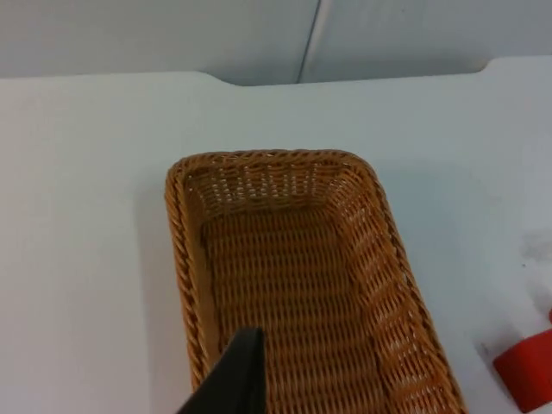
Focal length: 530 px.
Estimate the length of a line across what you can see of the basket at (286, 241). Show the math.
True span ~ 18.7 cm
Edge pixels: (182, 305), (410, 272)
Span in pixels = sqrt((410 - 182)**2 + (305 - 272)**2) = 230 px
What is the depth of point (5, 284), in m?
0.429
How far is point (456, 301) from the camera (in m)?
0.504
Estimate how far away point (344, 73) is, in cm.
70.6
